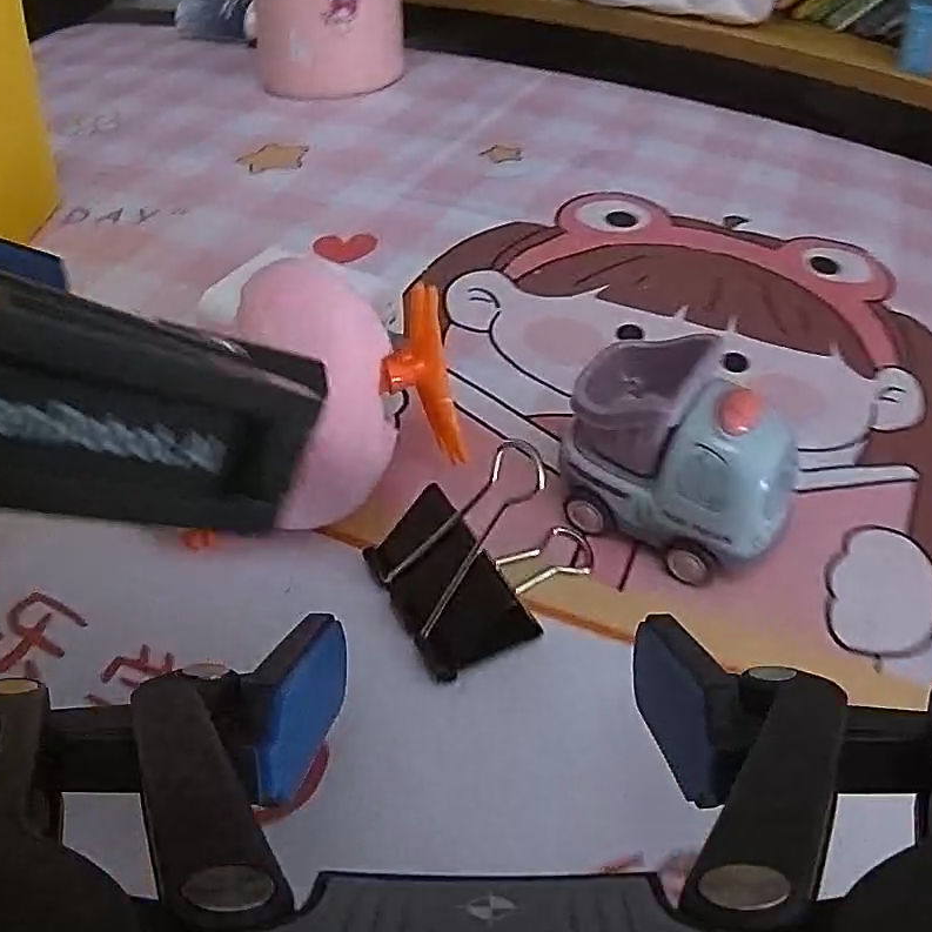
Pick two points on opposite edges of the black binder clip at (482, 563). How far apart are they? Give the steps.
True size ≈ 4.2 cm
Edge pixels: (440, 488), (527, 641)
Apparent size = √((527 - 440)² + (641 - 488)²) = 176 px
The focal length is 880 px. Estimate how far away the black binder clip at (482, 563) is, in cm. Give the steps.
Distance = focal length · true size / apparent size = 880 · 4.2 / 176 = 21.0 cm
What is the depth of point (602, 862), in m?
0.159
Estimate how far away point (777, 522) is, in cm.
20.6
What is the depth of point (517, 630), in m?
0.194
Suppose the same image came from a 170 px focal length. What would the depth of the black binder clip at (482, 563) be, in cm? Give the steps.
Distance = focal length · true size / apparent size = 170 · 4.2 / 176 = 4.1 cm
